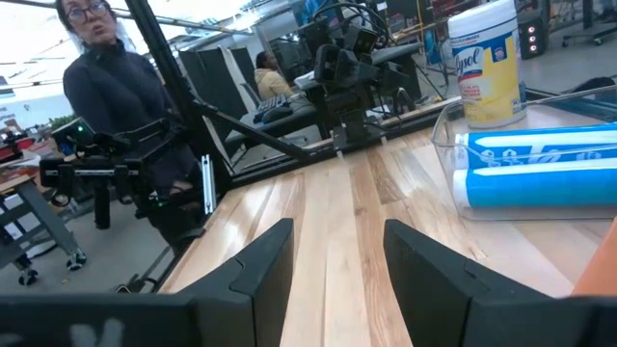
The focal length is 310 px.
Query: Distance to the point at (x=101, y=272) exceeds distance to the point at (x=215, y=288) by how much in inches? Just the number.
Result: 105.0
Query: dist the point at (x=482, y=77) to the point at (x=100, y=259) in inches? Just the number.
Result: 138.0
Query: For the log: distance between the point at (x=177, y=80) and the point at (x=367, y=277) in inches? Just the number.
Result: 24.3
